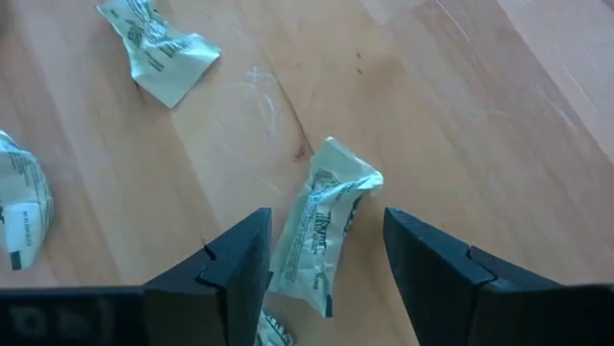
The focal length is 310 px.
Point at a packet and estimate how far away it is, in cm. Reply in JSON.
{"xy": [325, 226], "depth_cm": 10.7}
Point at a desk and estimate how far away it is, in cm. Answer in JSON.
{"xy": [460, 115], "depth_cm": 11.3}
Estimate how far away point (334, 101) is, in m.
0.12
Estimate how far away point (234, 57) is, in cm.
12.6
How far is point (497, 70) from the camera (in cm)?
11.3
